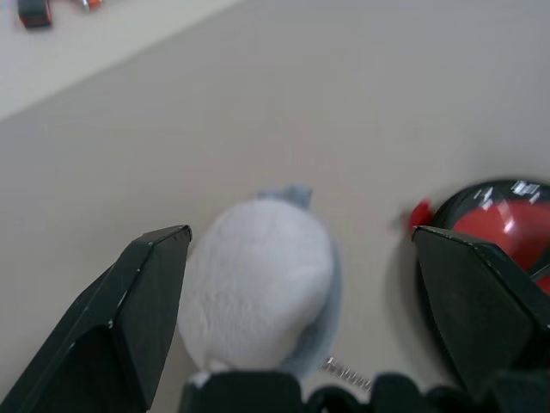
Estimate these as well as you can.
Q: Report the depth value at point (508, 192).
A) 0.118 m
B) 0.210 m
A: B) 0.210 m
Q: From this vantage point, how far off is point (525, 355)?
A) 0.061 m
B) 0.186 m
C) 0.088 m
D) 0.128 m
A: A) 0.061 m
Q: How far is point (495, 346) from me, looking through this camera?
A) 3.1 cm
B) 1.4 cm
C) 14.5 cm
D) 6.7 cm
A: D) 6.7 cm
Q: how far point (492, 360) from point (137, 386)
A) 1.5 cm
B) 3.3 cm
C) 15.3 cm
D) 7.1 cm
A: D) 7.1 cm
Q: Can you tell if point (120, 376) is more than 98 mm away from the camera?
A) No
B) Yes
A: A) No
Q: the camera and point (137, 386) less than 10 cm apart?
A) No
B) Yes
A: B) Yes
